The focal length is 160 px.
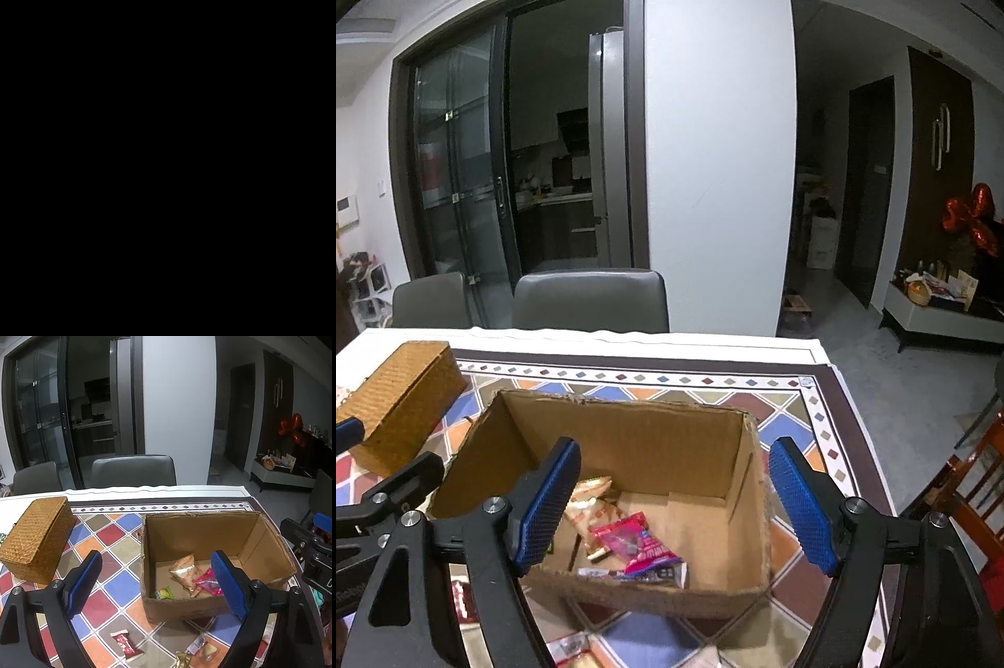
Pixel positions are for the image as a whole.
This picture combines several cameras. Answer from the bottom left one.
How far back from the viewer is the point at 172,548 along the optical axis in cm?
31.0

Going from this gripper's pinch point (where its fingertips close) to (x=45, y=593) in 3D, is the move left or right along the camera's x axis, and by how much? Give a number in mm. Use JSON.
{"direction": "left", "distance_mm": 54}

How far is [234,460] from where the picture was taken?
2940 mm

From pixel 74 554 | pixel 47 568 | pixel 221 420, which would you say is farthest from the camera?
pixel 221 420

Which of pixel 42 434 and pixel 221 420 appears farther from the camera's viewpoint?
pixel 221 420

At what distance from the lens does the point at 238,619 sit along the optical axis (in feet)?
0.742

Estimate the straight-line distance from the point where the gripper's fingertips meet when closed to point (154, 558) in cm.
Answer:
21.6

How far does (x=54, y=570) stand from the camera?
0.293 metres

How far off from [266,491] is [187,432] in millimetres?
1730

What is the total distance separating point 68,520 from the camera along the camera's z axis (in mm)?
404

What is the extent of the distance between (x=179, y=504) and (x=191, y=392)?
3.359ft

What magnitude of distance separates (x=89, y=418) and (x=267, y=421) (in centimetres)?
349.5

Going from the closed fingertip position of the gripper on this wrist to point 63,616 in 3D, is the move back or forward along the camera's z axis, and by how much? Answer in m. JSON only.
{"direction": "back", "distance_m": 0.085}

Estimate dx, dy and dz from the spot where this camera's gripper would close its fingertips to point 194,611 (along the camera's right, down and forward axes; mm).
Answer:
(52, 114, 53)

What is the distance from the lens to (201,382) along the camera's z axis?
0.973m

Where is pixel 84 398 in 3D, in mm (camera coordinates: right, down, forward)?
(-1747, -2328, 2590)

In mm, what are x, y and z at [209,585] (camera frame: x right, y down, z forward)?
(88, 163, 271)

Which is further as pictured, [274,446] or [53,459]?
[274,446]

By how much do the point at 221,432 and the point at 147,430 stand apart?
2490 mm

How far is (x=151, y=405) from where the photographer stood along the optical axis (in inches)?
42.14

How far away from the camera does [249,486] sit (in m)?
2.221

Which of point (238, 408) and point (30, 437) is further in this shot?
point (238, 408)

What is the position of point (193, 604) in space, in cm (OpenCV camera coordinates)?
(3.4, 12.0, 15.5)

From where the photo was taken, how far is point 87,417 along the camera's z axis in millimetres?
2887

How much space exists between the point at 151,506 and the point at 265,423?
2353mm

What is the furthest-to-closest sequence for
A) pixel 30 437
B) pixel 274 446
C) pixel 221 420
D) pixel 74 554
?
pixel 221 420 → pixel 274 446 → pixel 30 437 → pixel 74 554

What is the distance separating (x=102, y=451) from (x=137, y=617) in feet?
10.995
